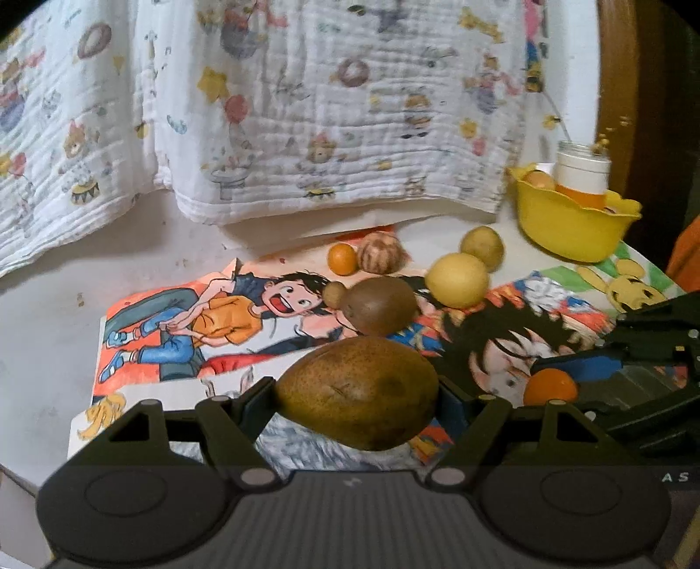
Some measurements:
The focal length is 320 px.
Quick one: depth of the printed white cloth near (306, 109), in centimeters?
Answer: 27.2 cm
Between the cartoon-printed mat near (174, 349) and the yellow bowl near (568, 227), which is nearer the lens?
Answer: The cartoon-printed mat
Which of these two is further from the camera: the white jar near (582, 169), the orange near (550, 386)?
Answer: The white jar
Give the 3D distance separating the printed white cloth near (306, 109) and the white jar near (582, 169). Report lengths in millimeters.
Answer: 349 mm
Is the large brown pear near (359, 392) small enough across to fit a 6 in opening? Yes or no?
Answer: Yes
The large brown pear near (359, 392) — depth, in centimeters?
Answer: 12.3 cm
